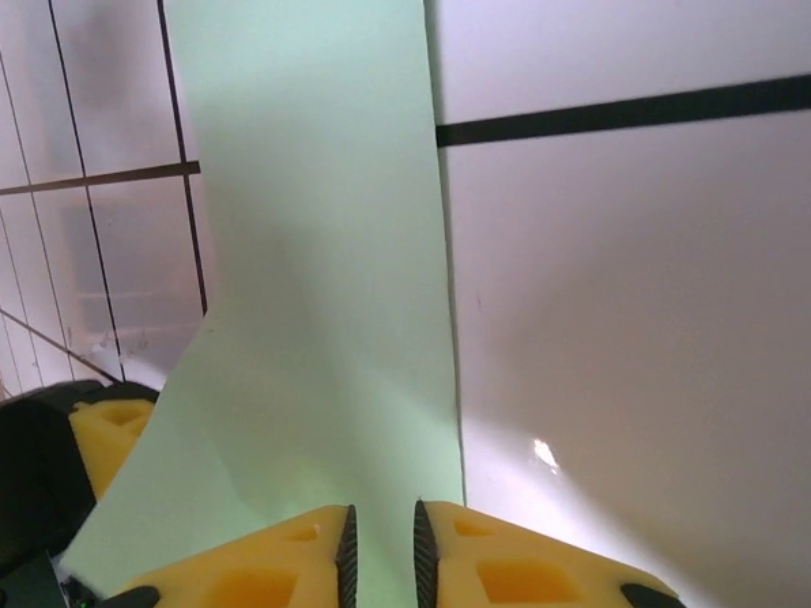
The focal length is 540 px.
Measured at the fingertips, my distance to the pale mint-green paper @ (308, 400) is 65 mm.
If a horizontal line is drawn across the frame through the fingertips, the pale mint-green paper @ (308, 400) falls above it.
